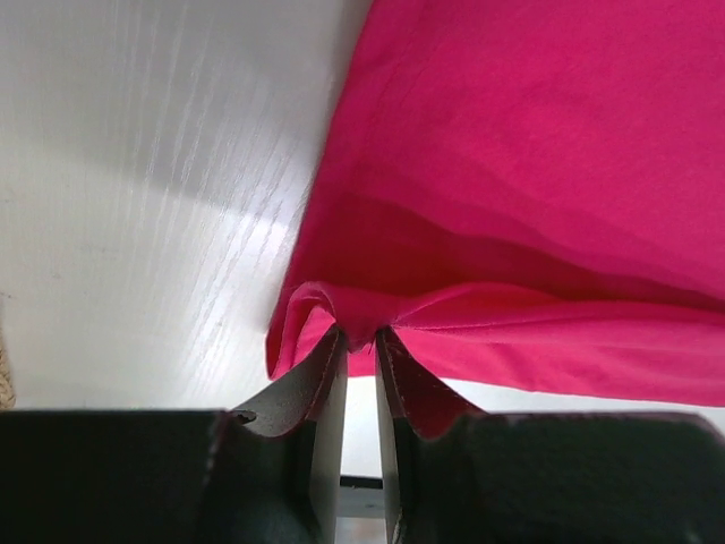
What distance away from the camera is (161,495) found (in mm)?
30

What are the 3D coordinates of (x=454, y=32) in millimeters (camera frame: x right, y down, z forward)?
(23, -64, 114)

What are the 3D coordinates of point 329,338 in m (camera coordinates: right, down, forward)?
(-0.010, 0.017, 0.127)

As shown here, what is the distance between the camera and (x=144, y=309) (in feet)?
0.670

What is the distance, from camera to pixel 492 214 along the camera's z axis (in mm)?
164

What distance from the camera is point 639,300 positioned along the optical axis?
197 mm

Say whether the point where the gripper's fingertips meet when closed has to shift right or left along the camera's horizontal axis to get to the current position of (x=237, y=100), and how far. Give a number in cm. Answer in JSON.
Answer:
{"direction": "left", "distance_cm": 3.5}

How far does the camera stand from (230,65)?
0.390 feet

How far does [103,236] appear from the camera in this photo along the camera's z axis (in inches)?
6.56

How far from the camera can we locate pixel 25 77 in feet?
0.390

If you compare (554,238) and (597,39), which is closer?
(597,39)

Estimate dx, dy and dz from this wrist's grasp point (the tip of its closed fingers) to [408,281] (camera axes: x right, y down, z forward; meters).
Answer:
(0.019, -0.016, 0.032)

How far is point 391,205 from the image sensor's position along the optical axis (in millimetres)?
159

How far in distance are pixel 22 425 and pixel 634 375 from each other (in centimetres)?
28.3

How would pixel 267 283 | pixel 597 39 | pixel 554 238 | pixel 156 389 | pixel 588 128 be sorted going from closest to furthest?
1. pixel 597 39
2. pixel 588 128
3. pixel 554 238
4. pixel 267 283
5. pixel 156 389

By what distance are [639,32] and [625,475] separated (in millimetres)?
128

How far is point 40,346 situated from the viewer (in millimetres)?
223

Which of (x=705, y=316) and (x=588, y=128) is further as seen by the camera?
(x=705, y=316)

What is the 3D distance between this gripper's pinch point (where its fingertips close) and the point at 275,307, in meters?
0.068

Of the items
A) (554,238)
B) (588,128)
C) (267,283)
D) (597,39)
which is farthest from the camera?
(267,283)

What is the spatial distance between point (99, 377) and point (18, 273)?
3.71 inches

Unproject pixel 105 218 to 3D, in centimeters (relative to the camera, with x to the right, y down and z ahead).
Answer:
(-9.4, -2.2, 15.9)

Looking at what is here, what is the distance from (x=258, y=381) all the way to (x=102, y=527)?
0.246 m

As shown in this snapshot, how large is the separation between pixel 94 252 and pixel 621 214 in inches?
8.01

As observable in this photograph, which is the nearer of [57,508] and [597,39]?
[57,508]

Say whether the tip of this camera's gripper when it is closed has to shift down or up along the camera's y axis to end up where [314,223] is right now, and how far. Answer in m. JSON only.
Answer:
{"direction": "up", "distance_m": 0.038}

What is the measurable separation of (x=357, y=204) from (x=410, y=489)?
0.117 metres
